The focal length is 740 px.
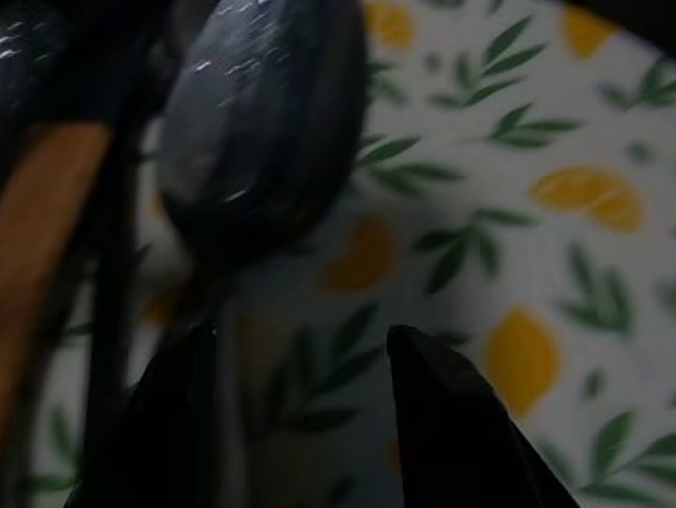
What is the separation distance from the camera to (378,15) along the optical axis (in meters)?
0.193

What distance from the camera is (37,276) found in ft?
0.462

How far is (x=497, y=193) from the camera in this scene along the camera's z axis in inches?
6.52

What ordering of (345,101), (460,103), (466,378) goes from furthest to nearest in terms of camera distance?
(460,103), (345,101), (466,378)

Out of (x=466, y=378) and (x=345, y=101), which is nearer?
(x=466, y=378)

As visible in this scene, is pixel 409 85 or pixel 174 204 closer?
pixel 174 204

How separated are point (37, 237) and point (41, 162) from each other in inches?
0.76

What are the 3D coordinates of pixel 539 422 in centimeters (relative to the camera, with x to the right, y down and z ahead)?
(3.7, 3.1, 13.8)

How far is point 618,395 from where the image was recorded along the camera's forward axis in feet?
0.458

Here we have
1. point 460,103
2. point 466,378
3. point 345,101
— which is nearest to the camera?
point 466,378

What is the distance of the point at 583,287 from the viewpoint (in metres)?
0.152

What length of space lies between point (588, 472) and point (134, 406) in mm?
84

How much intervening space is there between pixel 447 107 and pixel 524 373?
0.224 ft

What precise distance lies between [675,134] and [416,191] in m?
0.056

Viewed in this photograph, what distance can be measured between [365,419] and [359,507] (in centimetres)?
1.7

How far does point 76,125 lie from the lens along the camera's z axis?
157 millimetres

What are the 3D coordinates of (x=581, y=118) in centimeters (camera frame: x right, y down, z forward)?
(5.4, -3.0, 17.2)

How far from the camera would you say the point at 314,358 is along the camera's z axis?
147 millimetres

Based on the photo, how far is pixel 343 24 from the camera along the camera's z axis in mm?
147

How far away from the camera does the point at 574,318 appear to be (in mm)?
149

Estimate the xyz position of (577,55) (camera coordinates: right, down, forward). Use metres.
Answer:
(0.056, -0.046, 0.179)

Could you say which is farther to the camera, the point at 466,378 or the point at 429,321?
the point at 429,321
